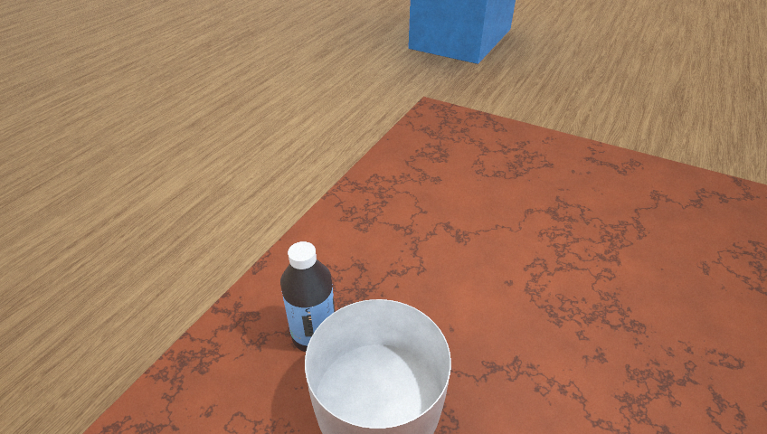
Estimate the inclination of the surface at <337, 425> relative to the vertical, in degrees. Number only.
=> 1
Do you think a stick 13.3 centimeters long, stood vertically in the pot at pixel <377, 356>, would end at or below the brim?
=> no
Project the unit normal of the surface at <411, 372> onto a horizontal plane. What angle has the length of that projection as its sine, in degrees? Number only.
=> 0
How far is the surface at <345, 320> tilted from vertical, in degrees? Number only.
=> 1
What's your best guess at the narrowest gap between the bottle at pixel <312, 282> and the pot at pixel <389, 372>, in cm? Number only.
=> 2.1
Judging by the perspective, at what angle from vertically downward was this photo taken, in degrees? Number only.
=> 48
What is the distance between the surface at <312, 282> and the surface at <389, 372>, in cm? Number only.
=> 15.1
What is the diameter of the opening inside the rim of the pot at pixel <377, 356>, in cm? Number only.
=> 15.0
